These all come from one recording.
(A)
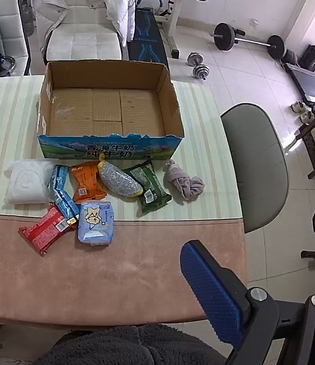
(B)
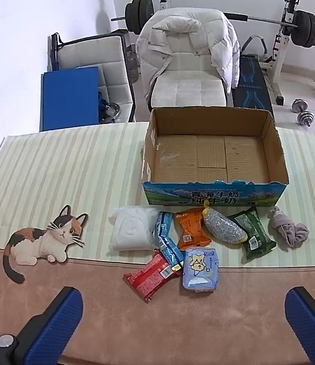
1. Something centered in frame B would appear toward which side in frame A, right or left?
left
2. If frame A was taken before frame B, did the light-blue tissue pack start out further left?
yes
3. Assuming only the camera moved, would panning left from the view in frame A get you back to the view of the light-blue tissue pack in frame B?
yes
